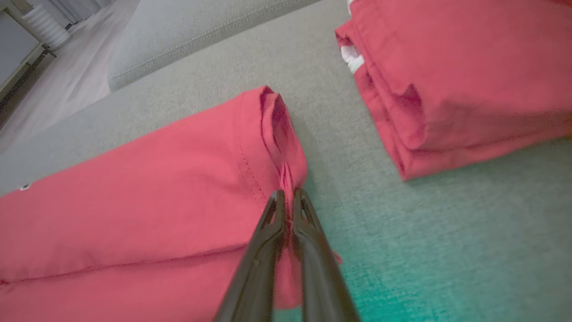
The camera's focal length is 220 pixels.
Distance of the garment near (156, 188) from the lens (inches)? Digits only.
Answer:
5.4
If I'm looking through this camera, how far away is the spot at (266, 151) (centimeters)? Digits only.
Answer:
11.1
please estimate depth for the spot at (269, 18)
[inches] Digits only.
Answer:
14.6
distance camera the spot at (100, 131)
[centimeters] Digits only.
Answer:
21.7
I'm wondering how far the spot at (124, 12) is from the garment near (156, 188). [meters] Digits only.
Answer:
2.947
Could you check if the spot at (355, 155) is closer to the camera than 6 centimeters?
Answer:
no
